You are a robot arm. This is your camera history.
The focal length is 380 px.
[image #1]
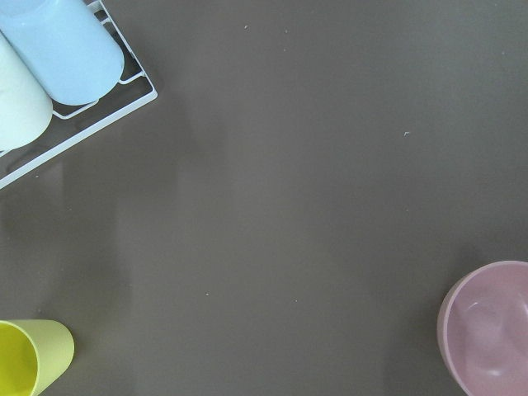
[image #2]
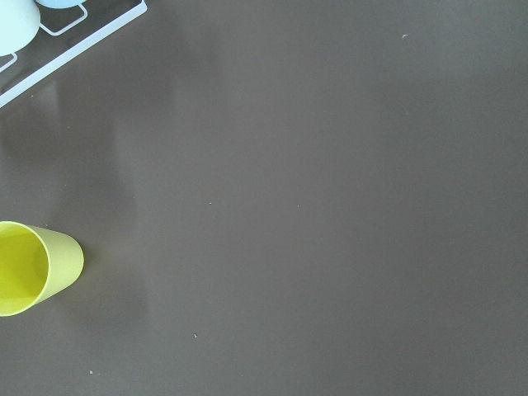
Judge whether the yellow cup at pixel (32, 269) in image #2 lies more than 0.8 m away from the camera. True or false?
false
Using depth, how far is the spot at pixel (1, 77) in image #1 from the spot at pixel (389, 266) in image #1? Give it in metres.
0.375
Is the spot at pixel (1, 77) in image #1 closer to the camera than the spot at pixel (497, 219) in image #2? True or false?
true
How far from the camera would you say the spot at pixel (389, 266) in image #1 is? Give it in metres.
0.395
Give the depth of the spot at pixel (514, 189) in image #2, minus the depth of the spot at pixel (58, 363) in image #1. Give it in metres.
0.056
